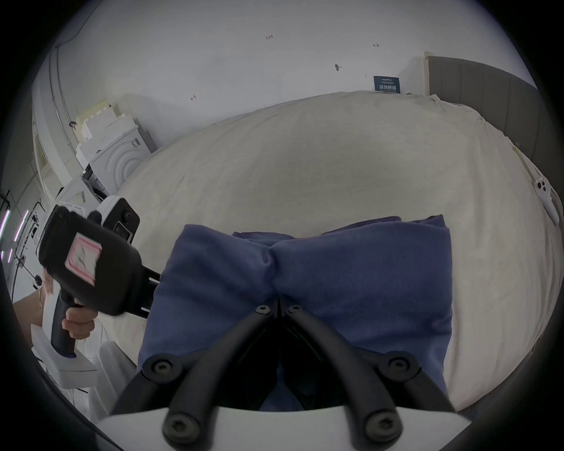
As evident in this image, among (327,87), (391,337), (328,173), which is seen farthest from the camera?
(327,87)

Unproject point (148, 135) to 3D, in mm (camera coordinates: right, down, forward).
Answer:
(-1249, -847, 1069)

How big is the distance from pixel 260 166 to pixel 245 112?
97.5 cm

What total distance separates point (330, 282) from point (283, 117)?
531mm

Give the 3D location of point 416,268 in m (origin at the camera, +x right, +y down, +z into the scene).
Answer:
(0.092, 0.029, 0.088)

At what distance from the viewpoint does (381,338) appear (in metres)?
0.08

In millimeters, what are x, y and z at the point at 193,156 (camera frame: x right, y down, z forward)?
(-279, -218, 447)

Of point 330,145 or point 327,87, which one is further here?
point 327,87

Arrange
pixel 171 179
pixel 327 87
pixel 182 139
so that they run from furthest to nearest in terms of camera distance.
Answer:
pixel 182 139
pixel 327 87
pixel 171 179

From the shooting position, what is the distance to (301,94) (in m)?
0.82

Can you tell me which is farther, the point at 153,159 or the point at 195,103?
the point at 195,103

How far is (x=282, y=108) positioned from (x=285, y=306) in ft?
2.46

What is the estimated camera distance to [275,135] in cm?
36.2

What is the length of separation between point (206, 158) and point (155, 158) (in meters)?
0.73

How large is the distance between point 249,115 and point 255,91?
359 mm

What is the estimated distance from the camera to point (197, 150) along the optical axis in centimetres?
47.9

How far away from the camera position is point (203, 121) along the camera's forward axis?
1.01 m

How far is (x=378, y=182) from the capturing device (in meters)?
0.18

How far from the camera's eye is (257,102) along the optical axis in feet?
2.92

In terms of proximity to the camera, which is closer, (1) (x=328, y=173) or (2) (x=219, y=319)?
(2) (x=219, y=319)

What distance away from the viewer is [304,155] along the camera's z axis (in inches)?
10.33

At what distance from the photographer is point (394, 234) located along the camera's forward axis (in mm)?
100

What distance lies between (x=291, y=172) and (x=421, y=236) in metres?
0.19
